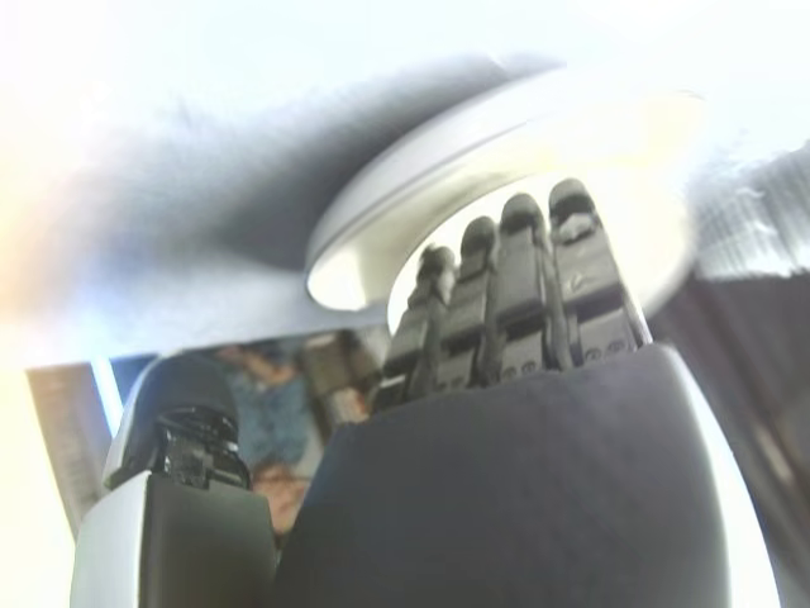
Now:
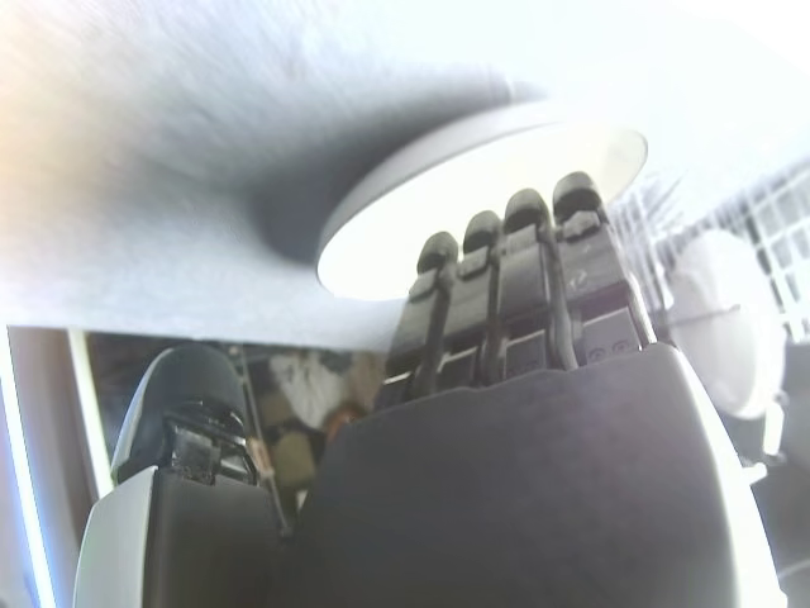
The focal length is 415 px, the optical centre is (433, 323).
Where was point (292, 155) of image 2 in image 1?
[238, 184]
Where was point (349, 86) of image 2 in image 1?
[264, 101]
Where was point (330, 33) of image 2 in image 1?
[200, 52]
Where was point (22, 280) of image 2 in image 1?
[36, 338]
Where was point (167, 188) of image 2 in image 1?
[118, 244]
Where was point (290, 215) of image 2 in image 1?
[273, 235]
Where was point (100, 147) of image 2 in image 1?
[18, 231]
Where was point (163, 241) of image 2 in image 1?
[151, 283]
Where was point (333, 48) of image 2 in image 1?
[215, 67]
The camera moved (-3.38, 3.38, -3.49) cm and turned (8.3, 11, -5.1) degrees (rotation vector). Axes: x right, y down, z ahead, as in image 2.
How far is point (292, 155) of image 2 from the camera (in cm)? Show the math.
Match in image 1: (238, 184)
Lens distortion: small
Without the rotation = (238, 184) rotated by (-8.3, -11, 5.1) degrees = (153, 215)
Parallax in x = 153 − 292 = -139 px
Pixels from centre = 153 − 433 = -280 px
Depth = (focal length × move right − pixels from centre × move ahead) / parallax = (415 × (-3.38) − (-280) × (-3.49)) / (-139) = (-1402.7 − 977.2) / (-139) = -2379.9 / (-139) = 17.1 cm
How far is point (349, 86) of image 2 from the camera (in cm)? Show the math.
Match in image 1: (264, 101)
Lens distortion: small
Without the rotation = (264, 101) rotated by (-8.3, -11, 5.1) degrees = (198, 139)
Parallax in x = 198 − 349 = -151 px
Pixels from centre = 198 − 433 = -235 px
Depth = (focal length × move right − pixels from centre × move ahead) / parallax = (415 × (-3.38) − (-235) × (-3.49)) / (-151) = (-1402.7 − 820.15) / (-151) = -2222.85 / (-151) = 14.7 cm
